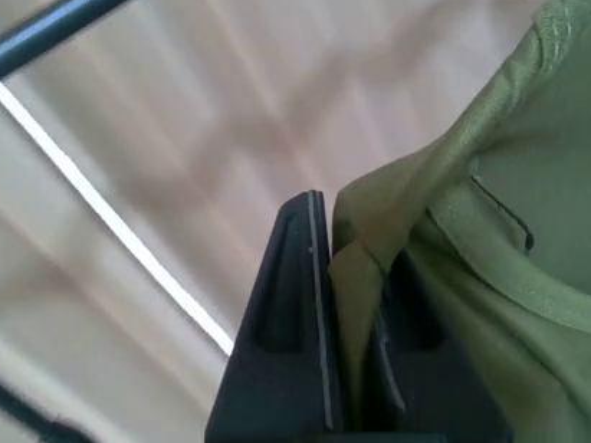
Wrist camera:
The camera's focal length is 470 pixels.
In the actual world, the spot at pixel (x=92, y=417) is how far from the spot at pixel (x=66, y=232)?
~13.4 inches
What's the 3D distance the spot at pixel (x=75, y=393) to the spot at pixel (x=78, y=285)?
~7.4 inches
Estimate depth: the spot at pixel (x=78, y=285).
~25.7 inches
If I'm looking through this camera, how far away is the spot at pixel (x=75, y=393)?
~28.0 inches
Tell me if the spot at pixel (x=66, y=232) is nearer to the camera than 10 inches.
Nope
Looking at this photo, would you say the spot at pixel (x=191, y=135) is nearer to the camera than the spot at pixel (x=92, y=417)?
Yep
